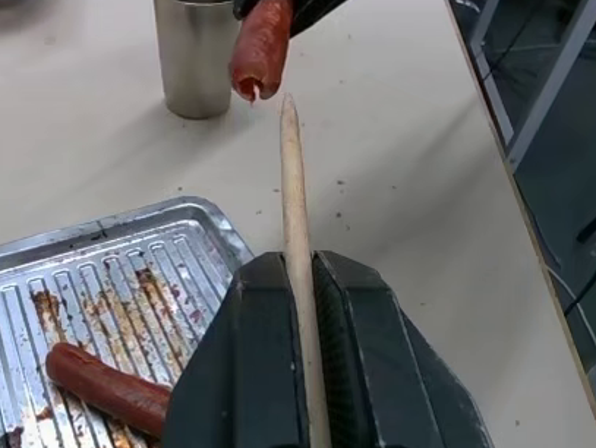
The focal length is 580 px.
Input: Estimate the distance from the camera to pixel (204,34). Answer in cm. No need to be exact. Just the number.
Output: 36
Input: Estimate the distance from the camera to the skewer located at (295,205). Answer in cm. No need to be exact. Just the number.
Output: 11
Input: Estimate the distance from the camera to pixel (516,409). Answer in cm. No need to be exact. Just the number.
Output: 27
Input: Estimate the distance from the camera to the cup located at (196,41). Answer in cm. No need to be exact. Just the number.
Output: 36
